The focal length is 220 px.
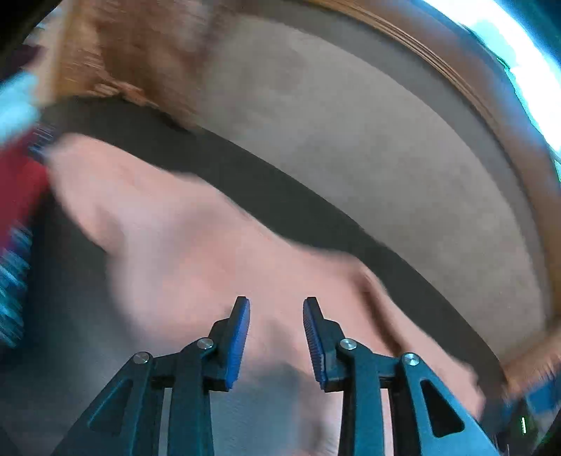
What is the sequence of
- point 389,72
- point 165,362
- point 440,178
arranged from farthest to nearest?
1. point 440,178
2. point 389,72
3. point 165,362

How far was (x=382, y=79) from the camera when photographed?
0.228 metres

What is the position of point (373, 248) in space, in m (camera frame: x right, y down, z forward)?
(0.156, 0.013, 0.327)

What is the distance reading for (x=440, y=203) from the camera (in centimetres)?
31.0

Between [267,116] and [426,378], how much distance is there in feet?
1.231

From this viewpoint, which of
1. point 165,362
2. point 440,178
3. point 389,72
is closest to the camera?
point 165,362

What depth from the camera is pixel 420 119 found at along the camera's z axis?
244 millimetres

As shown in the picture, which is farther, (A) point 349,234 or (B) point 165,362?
(A) point 349,234

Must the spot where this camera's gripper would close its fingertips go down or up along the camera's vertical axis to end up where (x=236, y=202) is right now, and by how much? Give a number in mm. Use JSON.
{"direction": "up", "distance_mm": 81}

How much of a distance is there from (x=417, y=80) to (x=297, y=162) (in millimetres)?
258

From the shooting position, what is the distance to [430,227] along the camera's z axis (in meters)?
0.342

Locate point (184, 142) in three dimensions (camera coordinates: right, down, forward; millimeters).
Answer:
(-144, -152, 288)

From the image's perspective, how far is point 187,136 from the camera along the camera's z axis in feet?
0.998

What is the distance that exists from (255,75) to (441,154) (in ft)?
1.094

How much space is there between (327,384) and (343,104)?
1.135ft

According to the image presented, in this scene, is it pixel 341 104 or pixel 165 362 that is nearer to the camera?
pixel 165 362

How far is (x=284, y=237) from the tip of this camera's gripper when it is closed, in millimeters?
128

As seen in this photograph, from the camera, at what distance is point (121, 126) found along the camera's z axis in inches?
9.85

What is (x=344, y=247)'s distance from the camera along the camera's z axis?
0.294 metres

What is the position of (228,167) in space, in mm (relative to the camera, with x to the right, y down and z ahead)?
(-71, -104, 292)

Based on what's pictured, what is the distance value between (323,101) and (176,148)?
234 millimetres

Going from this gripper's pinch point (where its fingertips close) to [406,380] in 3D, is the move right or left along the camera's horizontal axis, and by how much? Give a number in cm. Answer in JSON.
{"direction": "right", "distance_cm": 4.5}

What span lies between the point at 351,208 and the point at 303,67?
262 millimetres

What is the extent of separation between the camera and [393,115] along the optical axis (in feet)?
0.848

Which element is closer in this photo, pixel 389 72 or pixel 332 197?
pixel 389 72

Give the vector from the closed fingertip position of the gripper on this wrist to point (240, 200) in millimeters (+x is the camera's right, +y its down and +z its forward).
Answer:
(-46, -85, 130)

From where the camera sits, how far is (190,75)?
28.5 cm
